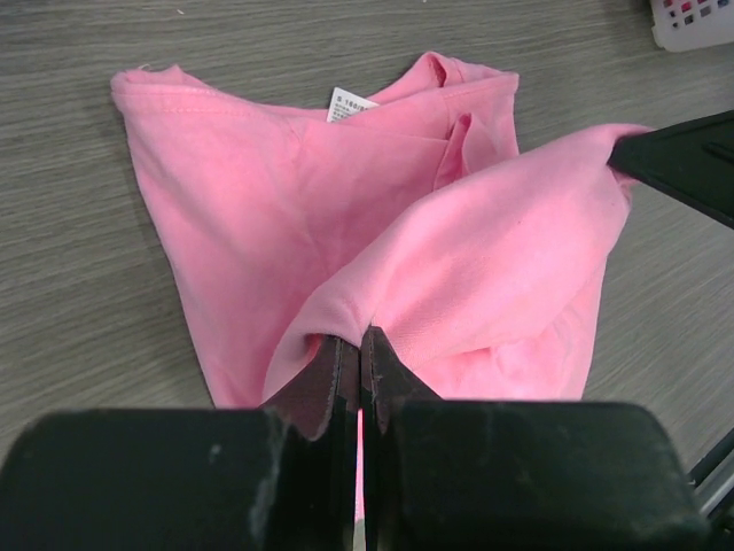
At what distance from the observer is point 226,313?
211 millimetres

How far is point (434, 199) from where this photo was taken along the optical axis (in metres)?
0.175

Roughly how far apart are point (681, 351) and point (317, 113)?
391 millimetres

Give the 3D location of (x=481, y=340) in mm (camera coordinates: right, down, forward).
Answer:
(42, 23, 168)

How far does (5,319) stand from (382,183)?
0.187 metres

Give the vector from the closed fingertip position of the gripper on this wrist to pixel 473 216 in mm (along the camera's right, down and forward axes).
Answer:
(45, -43, 28)

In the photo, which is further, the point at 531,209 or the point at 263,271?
the point at 263,271

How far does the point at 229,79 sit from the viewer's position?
231 millimetres

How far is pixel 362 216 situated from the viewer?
0.247m

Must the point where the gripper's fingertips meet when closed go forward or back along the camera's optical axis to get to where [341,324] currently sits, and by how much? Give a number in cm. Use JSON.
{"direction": "back", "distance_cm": 1.8}

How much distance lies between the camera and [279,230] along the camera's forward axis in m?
0.219

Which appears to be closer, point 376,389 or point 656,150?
point 376,389

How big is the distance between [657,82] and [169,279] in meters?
0.446

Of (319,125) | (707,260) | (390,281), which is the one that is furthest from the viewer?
(707,260)

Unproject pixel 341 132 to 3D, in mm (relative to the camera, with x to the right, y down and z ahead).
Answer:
(-15, -80, 246)

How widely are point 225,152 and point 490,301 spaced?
131 millimetres

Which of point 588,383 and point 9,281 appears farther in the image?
point 588,383

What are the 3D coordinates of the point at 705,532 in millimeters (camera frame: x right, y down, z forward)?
(23, 17, 30)

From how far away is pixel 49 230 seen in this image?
192 mm

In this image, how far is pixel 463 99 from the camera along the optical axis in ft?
0.913

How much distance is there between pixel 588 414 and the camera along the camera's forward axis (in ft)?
0.112

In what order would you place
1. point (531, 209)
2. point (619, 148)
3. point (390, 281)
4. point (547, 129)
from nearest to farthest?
point (390, 281)
point (531, 209)
point (619, 148)
point (547, 129)

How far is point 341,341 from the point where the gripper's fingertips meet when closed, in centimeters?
2.9

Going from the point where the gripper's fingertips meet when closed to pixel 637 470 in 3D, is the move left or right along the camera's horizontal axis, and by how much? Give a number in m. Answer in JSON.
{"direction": "right", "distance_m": 0.022}

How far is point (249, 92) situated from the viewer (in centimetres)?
23.5

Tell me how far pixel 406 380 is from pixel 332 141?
179 millimetres

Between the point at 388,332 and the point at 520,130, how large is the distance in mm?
235
